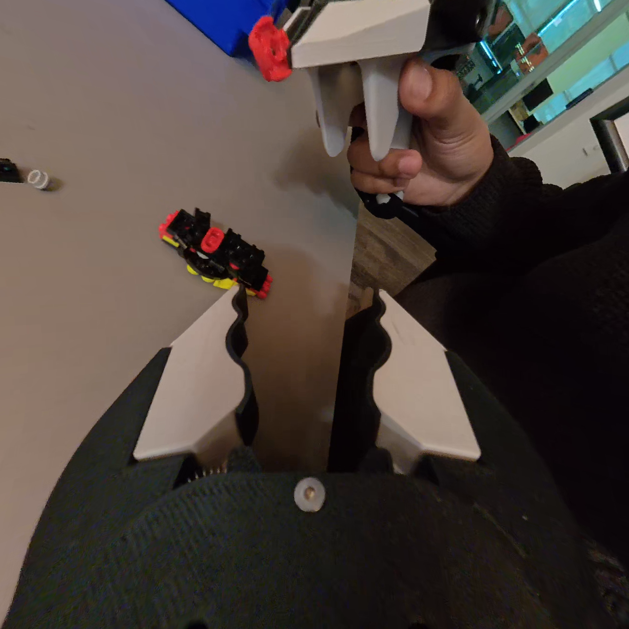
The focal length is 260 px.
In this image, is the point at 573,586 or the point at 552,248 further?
the point at 552,248

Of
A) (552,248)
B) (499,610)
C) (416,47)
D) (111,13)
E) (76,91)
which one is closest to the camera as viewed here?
(499,610)

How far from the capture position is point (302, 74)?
1.051 feet

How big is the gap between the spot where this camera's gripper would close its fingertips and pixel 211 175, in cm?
11.1

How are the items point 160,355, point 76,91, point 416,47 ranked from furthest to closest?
point 76,91 → point 416,47 → point 160,355

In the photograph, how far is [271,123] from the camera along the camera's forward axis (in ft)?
0.803

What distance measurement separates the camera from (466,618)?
3.7cm

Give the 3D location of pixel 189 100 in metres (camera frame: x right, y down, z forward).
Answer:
(-0.092, -0.157, 0.194)

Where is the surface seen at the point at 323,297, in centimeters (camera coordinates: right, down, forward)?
(0.7, -1.3, 20.1)

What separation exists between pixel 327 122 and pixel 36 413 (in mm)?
185

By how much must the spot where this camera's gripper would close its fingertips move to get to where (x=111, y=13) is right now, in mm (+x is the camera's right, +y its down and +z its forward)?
(-138, -191, 28)

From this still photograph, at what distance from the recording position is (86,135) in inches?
5.52

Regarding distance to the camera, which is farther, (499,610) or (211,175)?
(211,175)

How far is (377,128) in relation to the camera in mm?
135

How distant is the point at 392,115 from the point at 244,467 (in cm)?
17.2

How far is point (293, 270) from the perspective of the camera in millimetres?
193

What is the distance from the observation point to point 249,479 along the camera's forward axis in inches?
2.06

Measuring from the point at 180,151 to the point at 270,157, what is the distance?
78mm

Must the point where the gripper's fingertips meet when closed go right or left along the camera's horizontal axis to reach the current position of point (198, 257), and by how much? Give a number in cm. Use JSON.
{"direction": "left", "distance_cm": 6.2}

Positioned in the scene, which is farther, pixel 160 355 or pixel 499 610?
pixel 160 355

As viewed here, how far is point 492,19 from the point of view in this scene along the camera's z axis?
5.37 inches

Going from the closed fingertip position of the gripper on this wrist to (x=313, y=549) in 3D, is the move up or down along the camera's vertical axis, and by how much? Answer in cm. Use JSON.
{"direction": "down", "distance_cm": 5.3}

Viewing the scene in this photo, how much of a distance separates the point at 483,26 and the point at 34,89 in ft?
0.735

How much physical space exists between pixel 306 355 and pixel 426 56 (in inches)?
7.26

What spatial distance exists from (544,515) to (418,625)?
33 mm

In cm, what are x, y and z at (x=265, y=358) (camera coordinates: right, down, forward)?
(-2.8, 2.6, 15.4)

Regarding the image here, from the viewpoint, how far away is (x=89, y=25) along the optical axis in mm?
166
